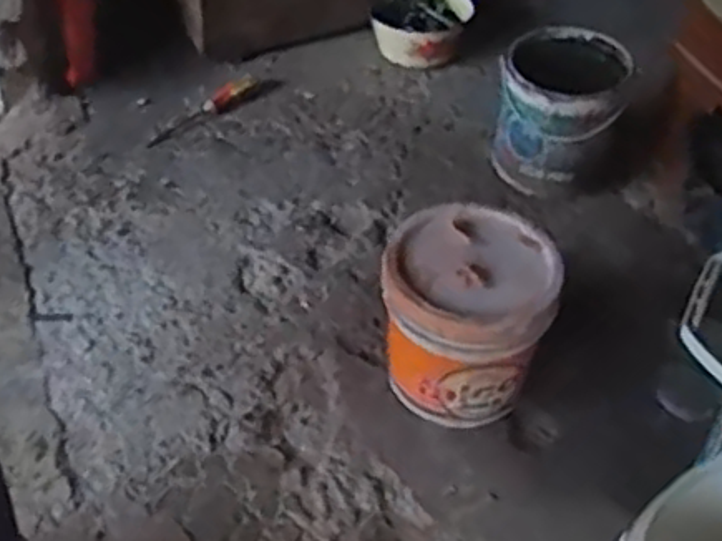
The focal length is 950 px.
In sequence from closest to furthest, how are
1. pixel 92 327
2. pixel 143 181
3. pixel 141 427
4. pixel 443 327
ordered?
pixel 443 327 < pixel 141 427 < pixel 92 327 < pixel 143 181

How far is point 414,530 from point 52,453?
16.73 inches

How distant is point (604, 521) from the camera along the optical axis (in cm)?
106.4

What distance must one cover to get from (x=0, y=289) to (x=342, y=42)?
0.752 metres

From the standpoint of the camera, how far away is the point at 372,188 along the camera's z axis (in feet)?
4.830

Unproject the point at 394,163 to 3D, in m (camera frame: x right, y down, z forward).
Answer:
(0.052, -0.168, 1.499)

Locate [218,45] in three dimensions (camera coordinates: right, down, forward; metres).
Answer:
(-0.247, -0.389, 1.635)

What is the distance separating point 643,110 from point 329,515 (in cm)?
83.4

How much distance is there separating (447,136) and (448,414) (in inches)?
22.65

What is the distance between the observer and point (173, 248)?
1.350 meters

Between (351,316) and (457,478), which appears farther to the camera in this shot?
(351,316)

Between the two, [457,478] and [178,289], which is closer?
[457,478]

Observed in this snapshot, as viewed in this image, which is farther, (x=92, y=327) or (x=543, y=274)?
(x=92, y=327)

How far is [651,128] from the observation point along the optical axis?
4.954 feet

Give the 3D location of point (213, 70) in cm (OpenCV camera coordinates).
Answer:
(-25.4, -34.4, 162.7)

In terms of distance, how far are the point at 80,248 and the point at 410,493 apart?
1.948ft

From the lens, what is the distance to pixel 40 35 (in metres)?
1.545

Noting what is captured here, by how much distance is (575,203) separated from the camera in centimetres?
146.4

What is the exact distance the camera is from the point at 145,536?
1.035 m

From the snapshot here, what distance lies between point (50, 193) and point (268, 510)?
63.1cm

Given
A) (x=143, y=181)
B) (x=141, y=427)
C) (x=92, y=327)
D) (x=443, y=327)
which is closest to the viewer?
(x=443, y=327)

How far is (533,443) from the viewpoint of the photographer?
1.138 m

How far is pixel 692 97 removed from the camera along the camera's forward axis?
1369 millimetres
